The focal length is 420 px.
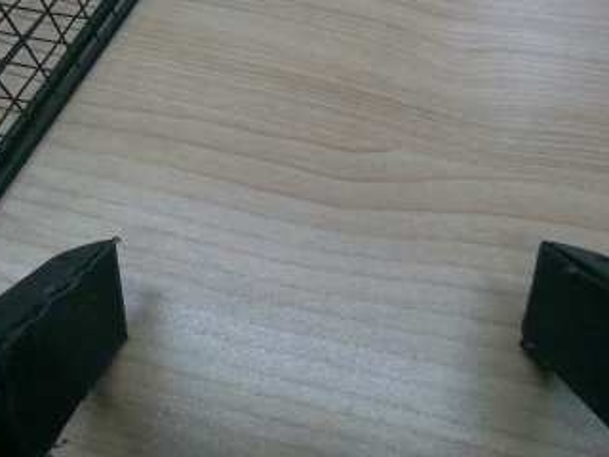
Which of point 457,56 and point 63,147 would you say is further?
point 457,56

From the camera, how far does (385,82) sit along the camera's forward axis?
131 millimetres

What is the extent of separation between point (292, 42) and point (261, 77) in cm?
1.9

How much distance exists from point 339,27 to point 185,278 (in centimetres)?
10.0

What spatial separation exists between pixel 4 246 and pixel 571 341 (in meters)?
0.129

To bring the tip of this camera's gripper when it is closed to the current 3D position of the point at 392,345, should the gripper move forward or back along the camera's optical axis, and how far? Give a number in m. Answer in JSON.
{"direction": "back", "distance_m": 0.017}

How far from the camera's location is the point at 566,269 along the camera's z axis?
7.4 cm

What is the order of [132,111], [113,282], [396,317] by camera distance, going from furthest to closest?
[132,111] > [396,317] > [113,282]

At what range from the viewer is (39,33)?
0.448 feet

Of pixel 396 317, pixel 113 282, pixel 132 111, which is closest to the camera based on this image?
pixel 113 282

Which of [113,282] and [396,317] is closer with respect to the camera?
[113,282]

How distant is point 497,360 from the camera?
0.095 meters

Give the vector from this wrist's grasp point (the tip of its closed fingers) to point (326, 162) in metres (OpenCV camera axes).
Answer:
(0.002, -0.025, 0.004)

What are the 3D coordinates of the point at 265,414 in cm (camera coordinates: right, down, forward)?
(-0.8, 4.0, 8.8)

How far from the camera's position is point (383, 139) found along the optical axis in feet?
0.397

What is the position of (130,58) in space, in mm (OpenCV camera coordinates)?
(-57, -56, 133)

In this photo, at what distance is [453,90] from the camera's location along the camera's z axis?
0.131 metres

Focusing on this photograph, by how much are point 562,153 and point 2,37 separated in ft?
0.597

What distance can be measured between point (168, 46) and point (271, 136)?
0.170 feet

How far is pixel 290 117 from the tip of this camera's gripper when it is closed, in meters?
0.042

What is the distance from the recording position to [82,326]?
0.066 meters

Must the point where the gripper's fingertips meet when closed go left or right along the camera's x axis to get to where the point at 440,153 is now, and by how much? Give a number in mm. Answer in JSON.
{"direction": "right", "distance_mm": 35}

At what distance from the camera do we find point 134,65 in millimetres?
132

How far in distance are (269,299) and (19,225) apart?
0.069m

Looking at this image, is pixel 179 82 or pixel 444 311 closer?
pixel 444 311

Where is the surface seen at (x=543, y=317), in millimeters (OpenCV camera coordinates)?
(45, 17, 80)

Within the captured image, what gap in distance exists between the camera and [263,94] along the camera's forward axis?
0.128m
